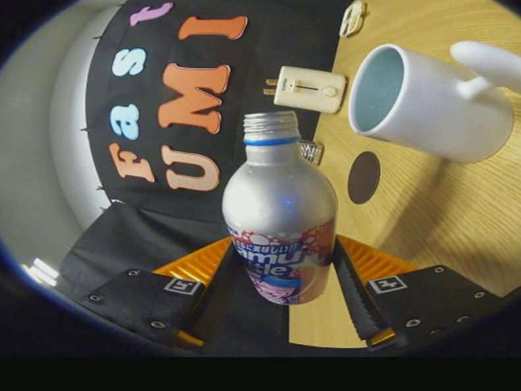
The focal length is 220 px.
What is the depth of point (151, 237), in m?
1.075
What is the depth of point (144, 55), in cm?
71.9
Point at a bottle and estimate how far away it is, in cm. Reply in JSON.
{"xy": [279, 202], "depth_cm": 9.5}
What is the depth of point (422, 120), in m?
0.086
